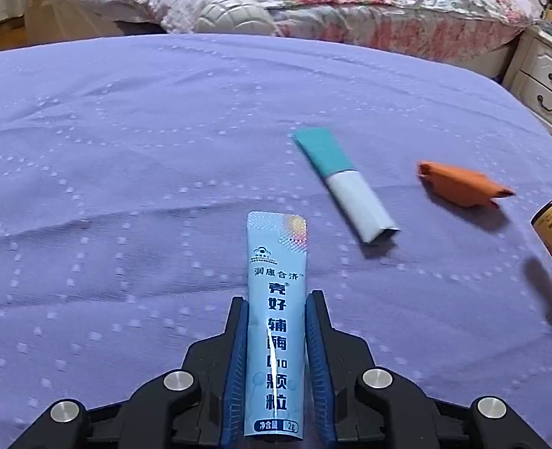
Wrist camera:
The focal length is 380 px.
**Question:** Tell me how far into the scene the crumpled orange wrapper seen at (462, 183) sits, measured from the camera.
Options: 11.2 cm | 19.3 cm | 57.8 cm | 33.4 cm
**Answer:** 19.3 cm

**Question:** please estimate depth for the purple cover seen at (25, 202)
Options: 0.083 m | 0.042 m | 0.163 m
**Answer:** 0.163 m

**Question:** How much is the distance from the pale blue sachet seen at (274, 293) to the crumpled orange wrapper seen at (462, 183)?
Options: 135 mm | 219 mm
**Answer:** 135 mm

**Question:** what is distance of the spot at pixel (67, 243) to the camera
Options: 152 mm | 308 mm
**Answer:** 152 mm

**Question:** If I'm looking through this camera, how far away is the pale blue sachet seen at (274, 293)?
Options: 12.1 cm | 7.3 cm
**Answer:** 12.1 cm

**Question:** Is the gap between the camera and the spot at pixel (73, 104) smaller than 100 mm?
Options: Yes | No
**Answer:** No

